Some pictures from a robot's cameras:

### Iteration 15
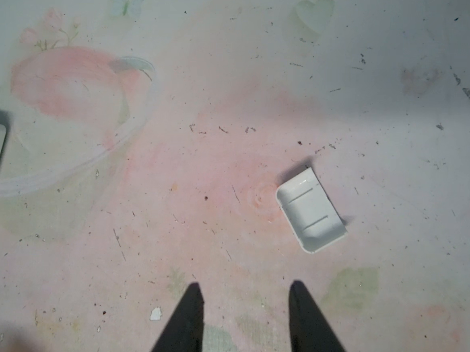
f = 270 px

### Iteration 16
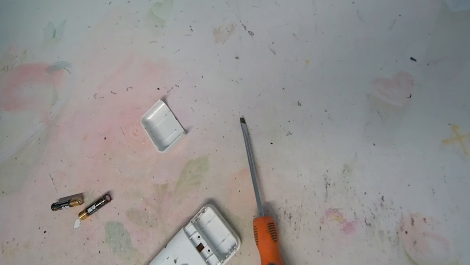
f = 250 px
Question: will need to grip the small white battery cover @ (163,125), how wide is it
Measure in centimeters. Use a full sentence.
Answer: To fit around the small white battery cover @ (163,125), the fingers should spread 4.1 cm.

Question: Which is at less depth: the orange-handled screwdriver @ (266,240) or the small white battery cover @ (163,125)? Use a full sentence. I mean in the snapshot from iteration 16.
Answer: In the comparison between the orange-handled screwdriver @ (266,240) and the small white battery cover @ (163,125), the closer to the camera is the orange-handled screwdriver.

